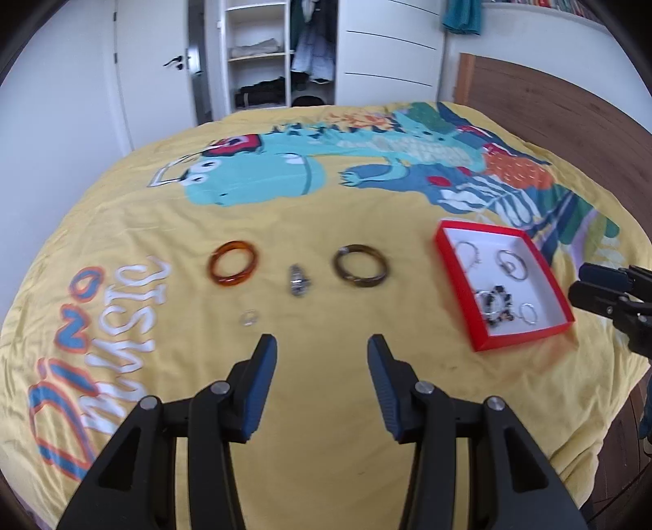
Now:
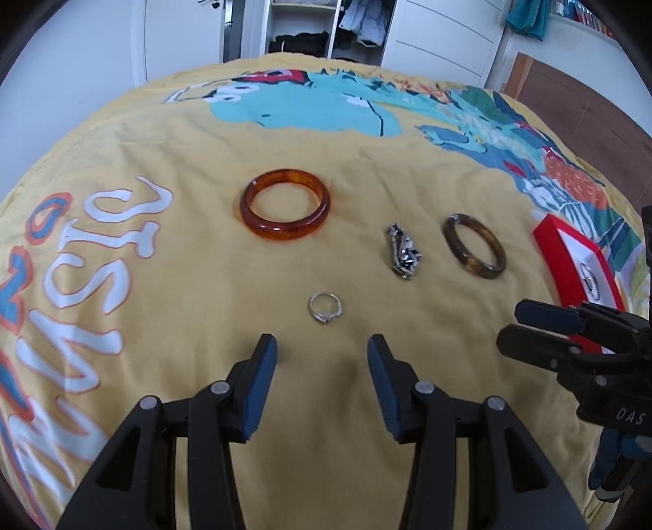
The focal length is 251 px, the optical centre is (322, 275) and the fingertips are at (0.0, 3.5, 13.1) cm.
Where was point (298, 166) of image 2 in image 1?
[238, 238]
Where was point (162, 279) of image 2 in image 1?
[171, 314]
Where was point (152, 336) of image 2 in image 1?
[169, 340]
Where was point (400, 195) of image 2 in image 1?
[303, 243]
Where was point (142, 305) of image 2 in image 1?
[163, 327]
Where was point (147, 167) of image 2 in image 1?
[151, 247]
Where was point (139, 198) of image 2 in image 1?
[152, 270]
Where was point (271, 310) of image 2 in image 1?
[227, 325]
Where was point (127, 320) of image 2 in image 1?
[156, 335]
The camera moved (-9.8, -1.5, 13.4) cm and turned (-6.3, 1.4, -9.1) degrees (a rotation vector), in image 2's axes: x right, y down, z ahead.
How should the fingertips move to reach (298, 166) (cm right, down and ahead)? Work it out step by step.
In image 1: (238, 238)
Lens distortion: small
Corrected for the turn = (238, 238) rotated by (6.3, -1.4, 9.1) degrees = (238, 195)
Disparity in x = 238 - 298 = -60 px
Pixels from centre = 238 - 322 = -84 px
Depth = (focal length * move right - pixels from centre * move ahead) / disparity = (251 * (-9.8) - (-84) * 13.4) / (-60) = (-2459.8 - (-1125.6)) / (-60) = -1334.2 / (-60) = 22.2 cm
Right of the camera ~ -2.3 cm
Down from the camera ~ -10.3 cm
From the fingertips = (right, down, depth) - fingertips = (-2.3, -10.3, 22.2) - (0.0, 3.5, 13.1) = (-2.3, -13.8, 9.1) cm
Between the fingers? no
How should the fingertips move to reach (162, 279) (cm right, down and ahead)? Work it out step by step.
In image 1: (171, 314)
Lens distortion: too large to triangulate
Depth by eye ~ 13.6 cm
Right of the camera ~ -10.2 cm
Down from the camera ~ 0.3 cm
From the fingertips = (right, down, depth) - fingertips = (-10.2, 0.3, 13.6) - (0.0, 3.5, 13.1) = (-10.2, -3.2, 0.5) cm
Between the fingers? no
